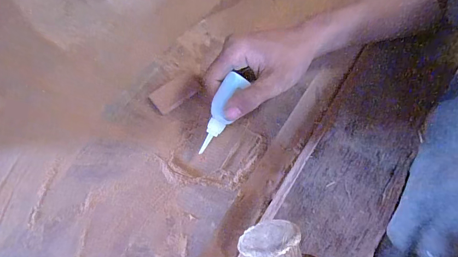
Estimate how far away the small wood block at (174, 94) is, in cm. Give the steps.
Edge pixels: (153, 108), (198, 76)
Physical size ≈ 6.5 cm
Size in pixels = √((198 - 153)² + (108 - 76)²) = 55 px
Focal length ≈ 310 px
Depth = focal length × physical size / size in pixels = 310 × 6.5 / 55 = 36.6 cm
